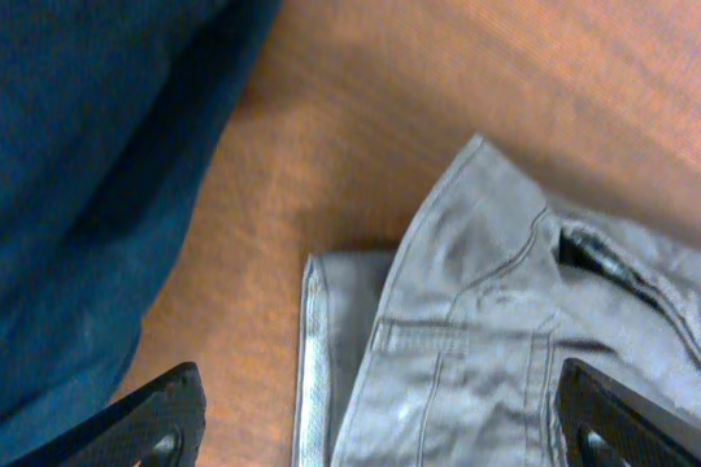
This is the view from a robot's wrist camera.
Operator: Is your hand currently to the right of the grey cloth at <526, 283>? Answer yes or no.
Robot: no
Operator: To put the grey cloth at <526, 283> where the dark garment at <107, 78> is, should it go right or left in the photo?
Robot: left
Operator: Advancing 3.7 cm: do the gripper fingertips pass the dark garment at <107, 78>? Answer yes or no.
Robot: no
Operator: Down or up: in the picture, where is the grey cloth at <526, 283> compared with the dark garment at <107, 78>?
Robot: down
